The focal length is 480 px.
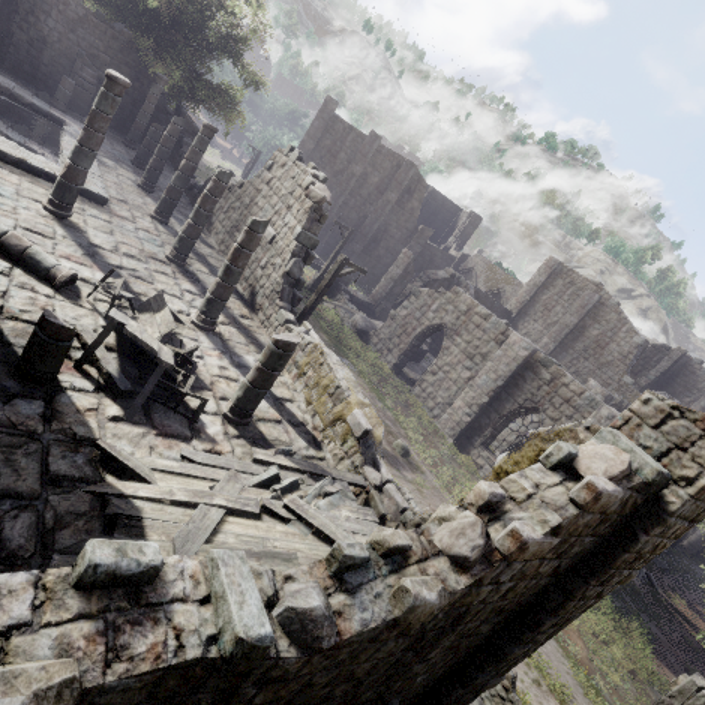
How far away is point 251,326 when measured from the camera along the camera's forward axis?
48.5ft

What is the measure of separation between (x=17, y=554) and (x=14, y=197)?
1046cm

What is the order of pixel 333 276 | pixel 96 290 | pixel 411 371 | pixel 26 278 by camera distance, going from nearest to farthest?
pixel 26 278 < pixel 96 290 < pixel 333 276 < pixel 411 371

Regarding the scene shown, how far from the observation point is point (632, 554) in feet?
21.8

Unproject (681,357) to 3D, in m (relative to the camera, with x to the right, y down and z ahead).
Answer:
(28.88, 0.39, 42.84)

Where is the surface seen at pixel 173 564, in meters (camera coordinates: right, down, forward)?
(-1.43, 1.68, 3.83)

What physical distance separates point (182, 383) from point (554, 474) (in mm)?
7438

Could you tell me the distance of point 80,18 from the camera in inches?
898

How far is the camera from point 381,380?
24710 mm

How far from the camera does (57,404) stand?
7.49 m

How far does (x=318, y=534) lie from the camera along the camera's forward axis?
757 centimetres

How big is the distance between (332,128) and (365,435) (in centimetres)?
4055

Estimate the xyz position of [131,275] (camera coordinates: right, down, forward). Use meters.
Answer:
(-5.93, -2.08, 12.66)

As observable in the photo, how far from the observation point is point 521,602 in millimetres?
6724

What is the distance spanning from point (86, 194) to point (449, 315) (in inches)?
681

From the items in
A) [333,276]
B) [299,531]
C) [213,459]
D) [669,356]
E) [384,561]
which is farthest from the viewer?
[669,356]

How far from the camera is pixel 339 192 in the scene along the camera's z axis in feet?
151

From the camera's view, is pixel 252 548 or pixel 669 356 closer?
pixel 252 548

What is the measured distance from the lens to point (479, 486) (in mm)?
5640

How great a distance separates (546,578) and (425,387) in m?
18.7

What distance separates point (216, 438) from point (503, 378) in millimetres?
15689

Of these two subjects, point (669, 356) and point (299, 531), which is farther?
point (669, 356)

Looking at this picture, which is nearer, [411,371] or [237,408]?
[237,408]
